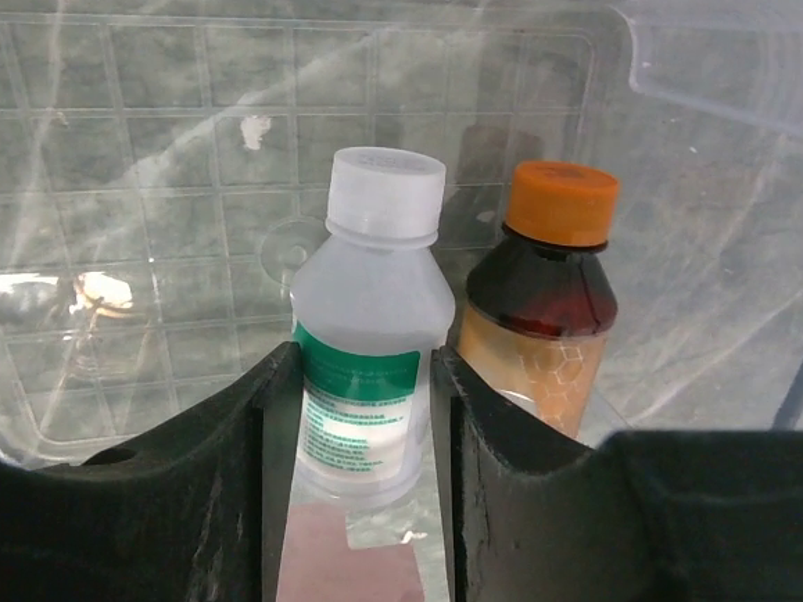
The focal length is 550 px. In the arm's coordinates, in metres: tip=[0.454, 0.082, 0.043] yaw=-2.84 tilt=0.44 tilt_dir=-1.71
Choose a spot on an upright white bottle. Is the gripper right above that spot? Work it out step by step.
Upright white bottle: pixel (369, 321)
Where the gripper would land: (377, 349)
Gap right in the picture ≈ -0.004 m
Gap up in the picture ≈ 0.018 m
Picture right, in the arm's axes = (cos(yaw), sin(yaw)) = (cos(-2.84), sin(-2.84)) = (-0.955, -0.297)
Picture up, in the arm's axes = (-sin(yaw), cos(yaw)) = (0.297, -0.955)
Move = gap right * picture right + gap up * picture up = -0.004 * (-0.955, -0.297) + 0.018 * (0.297, -0.955) = (0.009, -0.016) m
New position = tip + move = (0.454, 0.082) + (0.009, -0.016) = (0.463, 0.066) m
Length of the move = sqrt(0.009^2 + (-0.016)^2) = 0.018 m
Lined up (within 0.02 m)? 0.018 < 0.02, so yes
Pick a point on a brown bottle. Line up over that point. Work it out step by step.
Brown bottle: pixel (540, 321)
Where the gripper would land: (377, 349)
Gap right in the picture ≈ 0.044 m
Gap up in the picture ≈ 0.007 m
Picture right, in the arm's axes = (cos(yaw), sin(yaw)) = (cos(-2.84), sin(-2.84)) = (-0.955, -0.297)
Picture up, in the arm's axes = (-sin(yaw), cos(yaw)) = (0.297, -0.955)
Move = gap right * picture right + gap up * picture up = 0.044 * (-0.955, -0.297) + 0.007 * (0.297, -0.955) = (-0.040, -0.020) m
New position = tip + move = (0.454, 0.082) + (-0.040, -0.020) = (0.414, 0.062) m
Length of the move = sqrt((-0.040)^2 + (-0.020)^2) = 0.045 m
Lined up before the move (within 0.02 m)? 0.045 >= 0.02, so no
